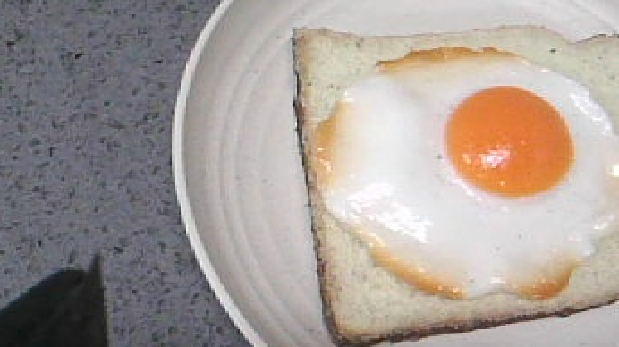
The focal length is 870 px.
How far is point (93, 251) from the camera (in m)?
0.27
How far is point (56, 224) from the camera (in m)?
0.28
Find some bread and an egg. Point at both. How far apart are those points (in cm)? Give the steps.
Bread: pixel (369, 304), depth ≈ 26.0 cm
Egg: pixel (476, 167), depth ≈ 27.8 cm
Offset in the image plane ≈ 5.2 cm
Depth offset = 27.8 − 26.0 = 1.8 cm
Total distance = √(offset in the image plane² + depth offset²) = √(5.2² + 1.8²) = 5.5 cm
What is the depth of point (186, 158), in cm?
26.6
